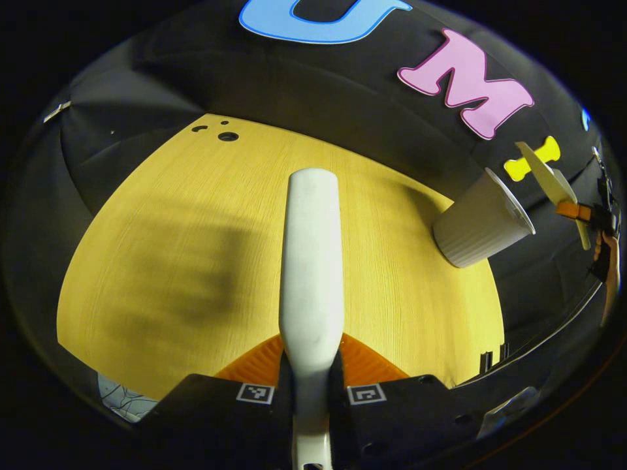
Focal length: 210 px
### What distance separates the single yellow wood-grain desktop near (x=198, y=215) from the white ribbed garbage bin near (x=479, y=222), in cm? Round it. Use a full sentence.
The single yellow wood-grain desktop near (x=198, y=215) and the white ribbed garbage bin near (x=479, y=222) are 58 cm apart.

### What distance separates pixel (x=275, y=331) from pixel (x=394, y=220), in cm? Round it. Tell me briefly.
Pixel (x=275, y=331) and pixel (x=394, y=220) are 39 cm apart.

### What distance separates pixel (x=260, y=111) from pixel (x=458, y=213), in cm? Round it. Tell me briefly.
Pixel (x=260, y=111) and pixel (x=458, y=213) are 63 cm apart.

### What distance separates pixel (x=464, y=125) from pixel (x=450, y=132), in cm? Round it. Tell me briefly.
Pixel (x=464, y=125) and pixel (x=450, y=132) are 6 cm apart.

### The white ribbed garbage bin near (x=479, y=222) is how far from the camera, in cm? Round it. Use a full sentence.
The camera depth at the white ribbed garbage bin near (x=479, y=222) is 37 cm.

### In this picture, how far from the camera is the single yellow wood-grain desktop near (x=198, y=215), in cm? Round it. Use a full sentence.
From the lens, the single yellow wood-grain desktop near (x=198, y=215) is about 31 cm away.

